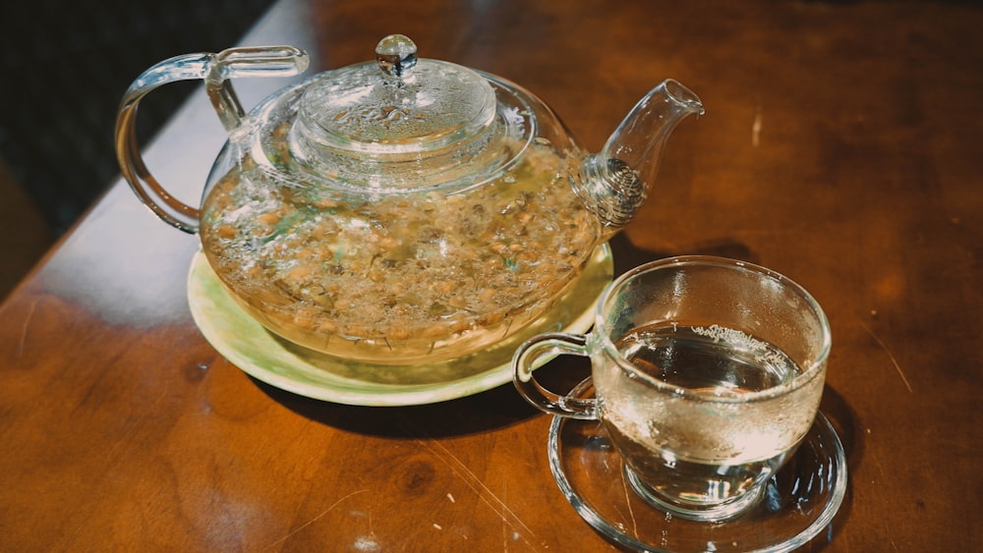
Which of the glass teacup seen at column 695, row 380 or the glass rim of cup seen at column 703, row 395 is the shorter distance from the camera? Format: JSON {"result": "glass rim of cup"}
Say which is more distant from the camera: the teapot lid seen at column 391, row 113 or the clear liquid in cup seen at column 703, row 415. Format: JSON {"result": "teapot lid"}
What is the depth value of the glass teapot seen at column 399, row 196? Use centimetres. Format: JSON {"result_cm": 44.3}
Estimate the camera's range to the teapot handle seen at column 220, row 101. Use centimetres. Format: JSON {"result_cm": 47.8}
how far away is the surface at column 937, row 304 from the camera in this shot
Use centimetres. Format: JSON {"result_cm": 49.9}
